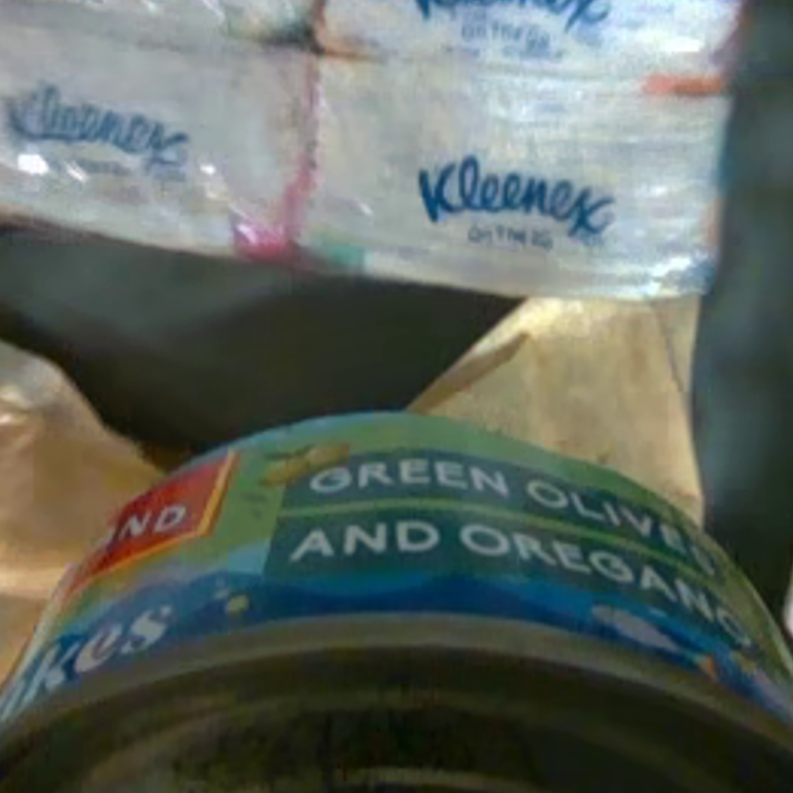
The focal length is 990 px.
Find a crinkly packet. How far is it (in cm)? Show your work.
Pixel: (514, 183)
Endpoints: (314, 164), (719, 199)
Apparent span = sqrt((719 - 314)^2 + (199 - 164)^2) = 407 px
Real span: about 5.5 cm
Distance from the camera = focal length * real span / apparent span = 990 * 5.5 / 407 = 13.4 cm
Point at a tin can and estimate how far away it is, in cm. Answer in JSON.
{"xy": [405, 676], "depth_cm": 5.9}
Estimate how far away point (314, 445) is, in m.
0.079
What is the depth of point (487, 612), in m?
0.061
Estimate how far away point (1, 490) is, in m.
0.184
